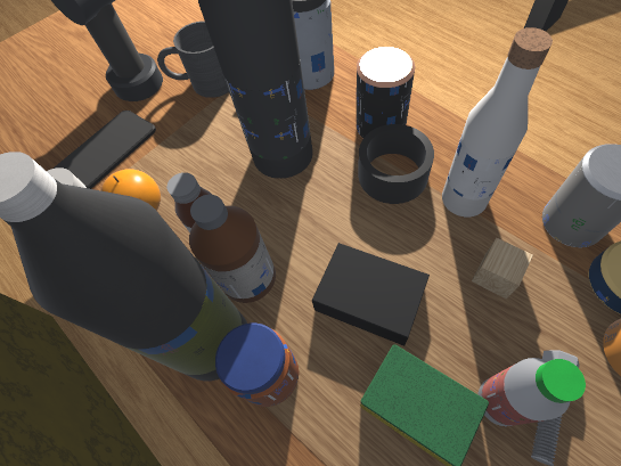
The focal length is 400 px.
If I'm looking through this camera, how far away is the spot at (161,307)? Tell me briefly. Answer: Maybe 0.27 m.
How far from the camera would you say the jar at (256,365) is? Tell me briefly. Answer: Approximately 0.35 m.
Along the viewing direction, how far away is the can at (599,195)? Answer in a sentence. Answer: It's roughly 0.39 m from the lens.
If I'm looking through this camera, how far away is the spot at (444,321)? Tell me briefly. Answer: Around 0.45 m.
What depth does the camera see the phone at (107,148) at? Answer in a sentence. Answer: The phone at (107,148) sits about 0.62 m away.
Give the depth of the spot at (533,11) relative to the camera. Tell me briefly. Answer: Roughly 1.65 m.
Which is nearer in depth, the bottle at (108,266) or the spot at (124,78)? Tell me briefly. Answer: Should be the bottle at (108,266).
